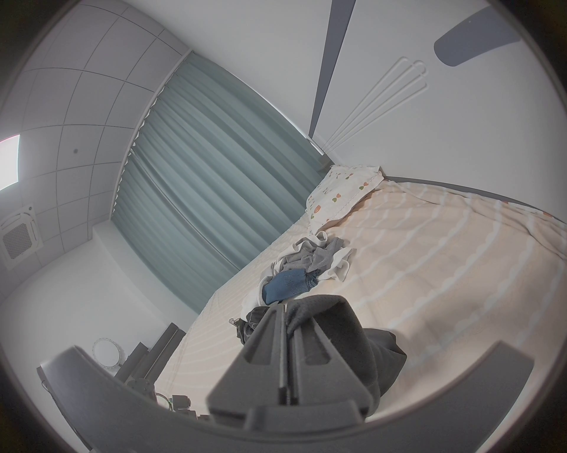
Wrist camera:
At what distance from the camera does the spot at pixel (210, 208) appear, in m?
1.760 meters
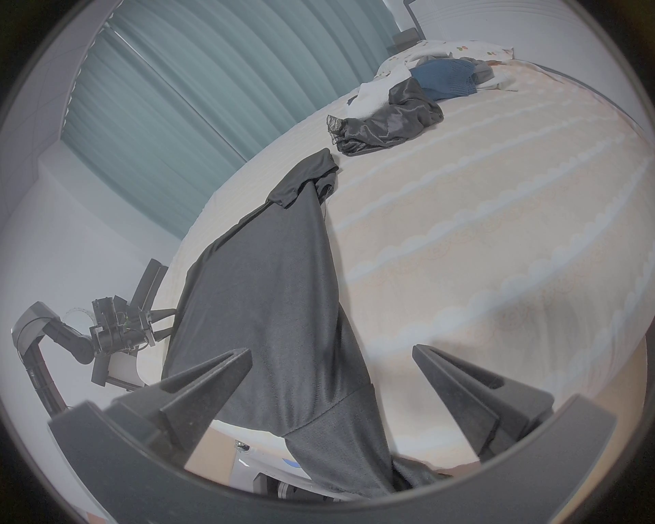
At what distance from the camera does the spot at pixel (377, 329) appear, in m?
0.135 meters
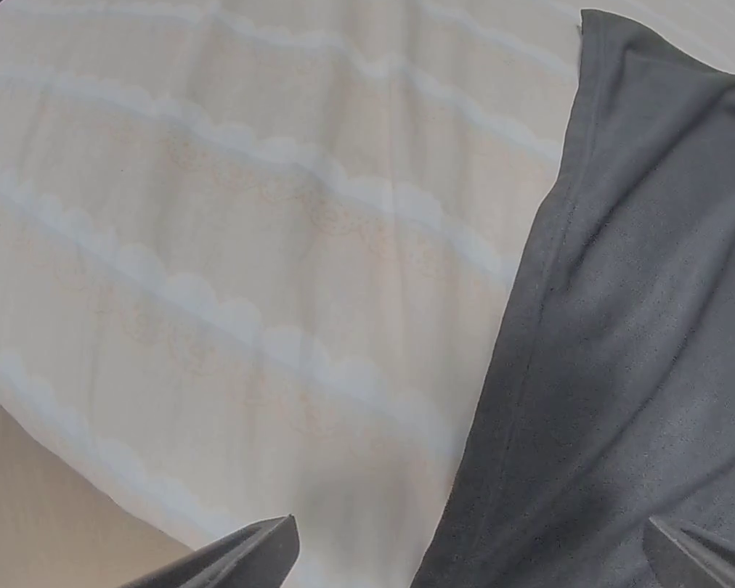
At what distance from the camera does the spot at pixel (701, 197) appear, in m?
0.159 meters
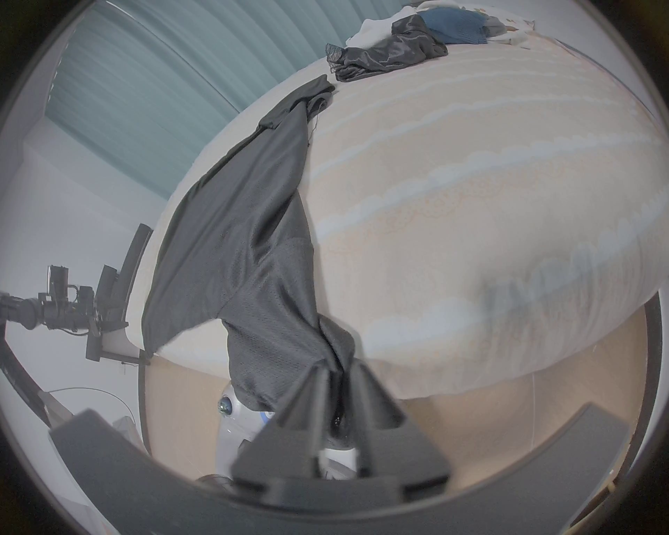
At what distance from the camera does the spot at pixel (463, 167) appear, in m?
0.089 meters
